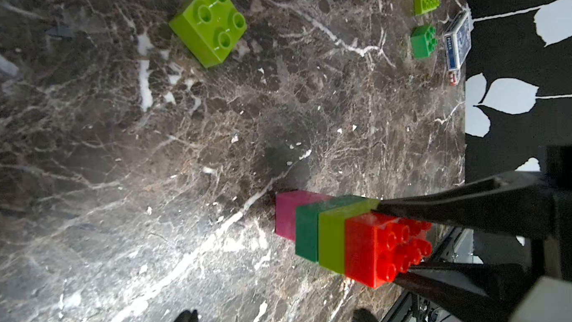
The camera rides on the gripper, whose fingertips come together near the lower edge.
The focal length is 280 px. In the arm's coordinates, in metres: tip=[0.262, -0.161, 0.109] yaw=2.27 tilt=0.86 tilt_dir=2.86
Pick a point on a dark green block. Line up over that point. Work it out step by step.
Dark green block: pixel (306, 247)
Where the gripper would land: (157, 250)
Gap right in the picture: about 0.079 m
Gap up in the picture: about -0.005 m
Picture right, in the arm's axes = (cos(yaw), sin(yaw)) = (cos(2.27), sin(2.27)) = (-0.644, 0.765)
Picture up, in the arm's axes = (-sin(yaw), cos(yaw)) = (-0.765, -0.644)
Move = gap right * picture right + gap up * picture up = 0.079 * (-0.644, 0.765) + (-0.005) * (-0.765, -0.644) = (-0.047, 0.064) m
New position = tip + move = (0.262, -0.161) + (-0.047, 0.064) = (0.215, -0.097) m
Length of the move = sqrt((-0.047)^2 + 0.064^2) = 0.079 m
Lined up before moving (within 0.02 m)? 0.079 >= 0.02, so no
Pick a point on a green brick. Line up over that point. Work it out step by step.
Green brick: pixel (208, 24)
Where the gripper would land: (157, 250)
Gap right in the picture: about 0.018 m
Gap up in the picture: about 0.118 m
Picture right, in the arm's axes = (cos(yaw), sin(yaw)) = (cos(2.27), sin(2.27)) = (-0.644, 0.765)
Picture up, in the arm's axes = (-sin(yaw), cos(yaw)) = (-0.765, -0.644)
Move = gap right * picture right + gap up * picture up = 0.018 * (-0.644, 0.765) + 0.118 * (-0.765, -0.644) = (-0.102, -0.062) m
New position = tip + move = (0.262, -0.161) + (-0.102, -0.062) = (0.160, -0.223) m
Length of the move = sqrt((-0.102)^2 + (-0.062)^2) = 0.119 m
Lined up before moving (within 0.02 m)? 0.119 >= 0.02, so no
